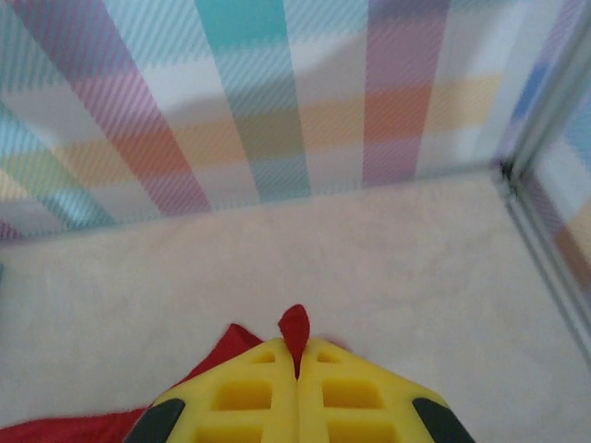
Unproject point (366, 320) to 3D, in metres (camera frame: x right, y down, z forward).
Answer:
(0.098, 0.128, 0.475)

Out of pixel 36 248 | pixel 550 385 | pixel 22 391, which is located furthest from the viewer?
pixel 36 248

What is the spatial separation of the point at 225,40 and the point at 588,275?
549 millimetres

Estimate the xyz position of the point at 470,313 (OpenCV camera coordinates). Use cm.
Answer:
(23.0, 11.6, 46.2)

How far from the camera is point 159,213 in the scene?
0.635 m

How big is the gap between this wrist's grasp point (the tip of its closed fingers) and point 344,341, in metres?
0.394

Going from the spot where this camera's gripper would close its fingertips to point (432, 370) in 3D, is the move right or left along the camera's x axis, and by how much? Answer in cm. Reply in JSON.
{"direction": "right", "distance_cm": 16.8}

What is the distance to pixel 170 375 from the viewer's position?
46.9cm

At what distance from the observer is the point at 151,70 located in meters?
0.415

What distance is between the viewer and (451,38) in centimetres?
41.3

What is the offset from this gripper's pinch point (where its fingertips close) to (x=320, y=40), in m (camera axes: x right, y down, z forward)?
(0.032, -0.239, 0.309)

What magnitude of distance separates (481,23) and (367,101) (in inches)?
5.87

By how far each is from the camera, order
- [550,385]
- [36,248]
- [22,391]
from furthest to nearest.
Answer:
1. [36,248]
2. [22,391]
3. [550,385]

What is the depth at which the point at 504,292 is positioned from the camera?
471 mm

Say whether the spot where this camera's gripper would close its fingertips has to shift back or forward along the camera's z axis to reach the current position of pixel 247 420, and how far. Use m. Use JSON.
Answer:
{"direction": "back", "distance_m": 0.034}

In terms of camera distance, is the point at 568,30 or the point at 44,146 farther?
the point at 44,146

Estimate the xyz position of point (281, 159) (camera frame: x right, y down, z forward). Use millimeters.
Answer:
(-15, -96, 551)

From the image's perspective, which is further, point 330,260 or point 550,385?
point 330,260

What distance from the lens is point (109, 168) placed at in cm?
53.8

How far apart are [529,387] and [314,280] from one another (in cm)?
28.2

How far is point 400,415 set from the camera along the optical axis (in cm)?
5.8

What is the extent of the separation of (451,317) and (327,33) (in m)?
0.374

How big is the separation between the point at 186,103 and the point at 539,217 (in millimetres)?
534

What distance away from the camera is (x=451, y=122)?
1.702 ft

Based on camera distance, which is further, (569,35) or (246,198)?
(246,198)

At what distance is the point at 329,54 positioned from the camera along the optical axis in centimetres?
41.8
